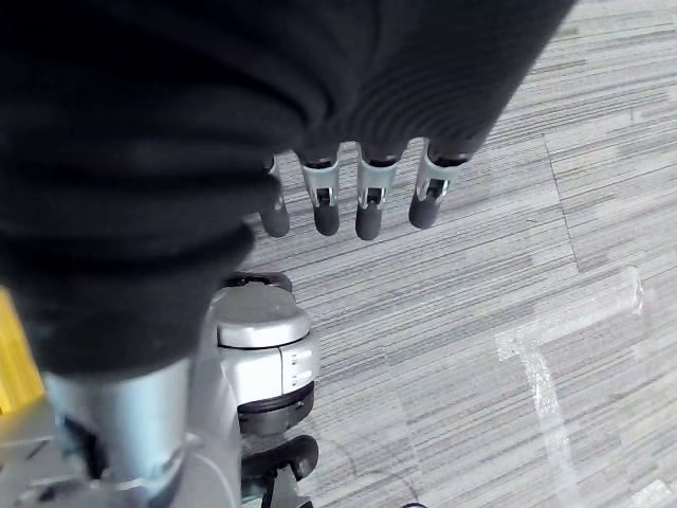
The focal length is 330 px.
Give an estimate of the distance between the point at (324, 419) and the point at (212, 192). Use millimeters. The distance of the point at (324, 419) from the point at (212, 192) is about 604 mm.
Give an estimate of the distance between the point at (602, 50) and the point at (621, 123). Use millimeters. The distance of the point at (602, 50) from the point at (621, 123) is about 155 mm.
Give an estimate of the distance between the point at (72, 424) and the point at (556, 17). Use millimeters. The distance of the point at (72, 424) from the point at (556, 17) is about 141 mm.
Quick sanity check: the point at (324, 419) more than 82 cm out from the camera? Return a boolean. False
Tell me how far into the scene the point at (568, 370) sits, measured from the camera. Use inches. The point at (568, 370) is at a depth of 27.4 in.
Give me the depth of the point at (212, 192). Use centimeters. The distance from the camera to the point at (212, 192) is 6.1 cm.
